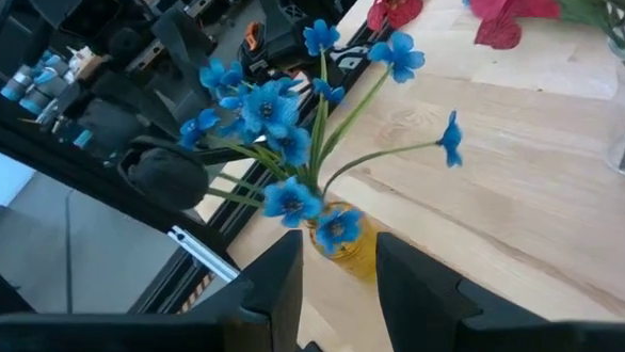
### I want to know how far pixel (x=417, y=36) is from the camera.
I'd estimate 601 millimeters.

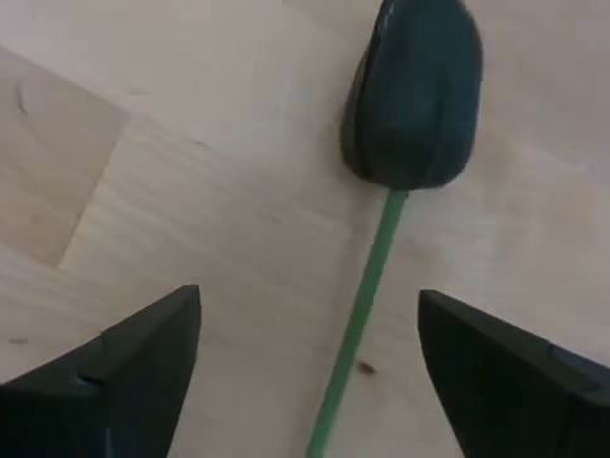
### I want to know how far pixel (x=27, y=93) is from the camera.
I'd estimate 108 millimeters.

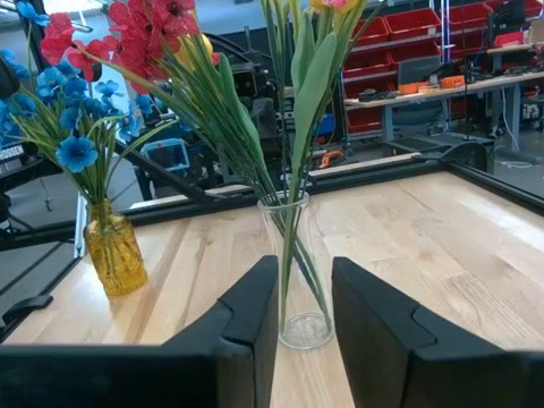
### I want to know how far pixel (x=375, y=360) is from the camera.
I'd estimate 73 millimeters.

